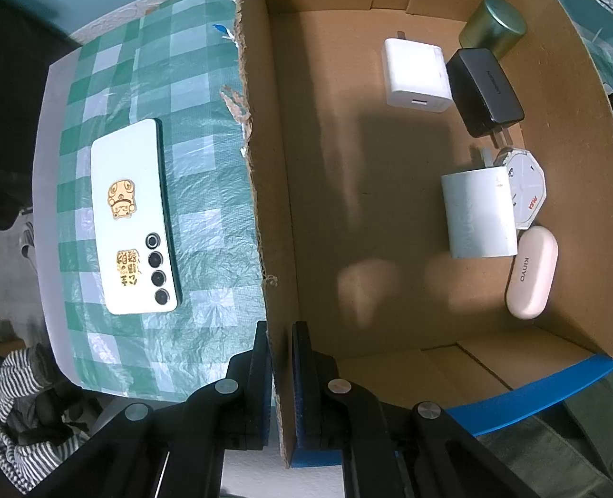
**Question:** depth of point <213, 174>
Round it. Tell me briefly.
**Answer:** 0.21 m, roughly.

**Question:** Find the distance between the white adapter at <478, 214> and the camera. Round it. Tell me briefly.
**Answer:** 0.17 m or so.

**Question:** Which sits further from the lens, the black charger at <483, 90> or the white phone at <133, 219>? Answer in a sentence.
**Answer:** The white phone is deeper.

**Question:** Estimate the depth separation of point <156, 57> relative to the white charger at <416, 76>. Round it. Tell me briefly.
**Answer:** About 0.03 m further away.

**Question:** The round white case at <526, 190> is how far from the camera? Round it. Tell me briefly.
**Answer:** Looks like 0.18 m.

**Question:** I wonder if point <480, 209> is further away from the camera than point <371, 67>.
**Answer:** No.

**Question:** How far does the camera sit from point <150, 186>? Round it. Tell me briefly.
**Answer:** Roughly 0.20 m from the viewpoint.

